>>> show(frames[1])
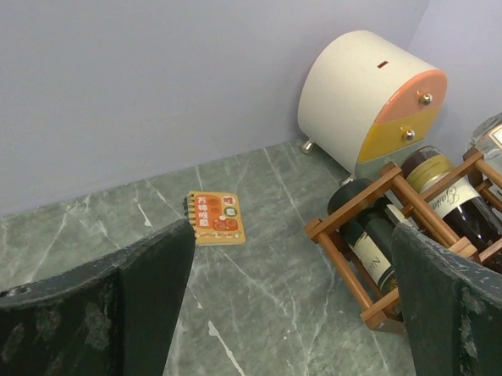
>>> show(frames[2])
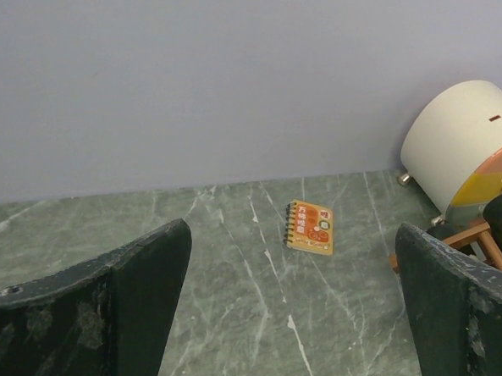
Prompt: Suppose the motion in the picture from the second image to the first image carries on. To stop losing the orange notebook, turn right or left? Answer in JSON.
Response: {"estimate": "left"}

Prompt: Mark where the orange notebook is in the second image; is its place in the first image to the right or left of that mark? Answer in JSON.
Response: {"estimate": "left"}

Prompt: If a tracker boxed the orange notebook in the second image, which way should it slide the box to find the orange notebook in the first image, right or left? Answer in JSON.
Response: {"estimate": "left"}

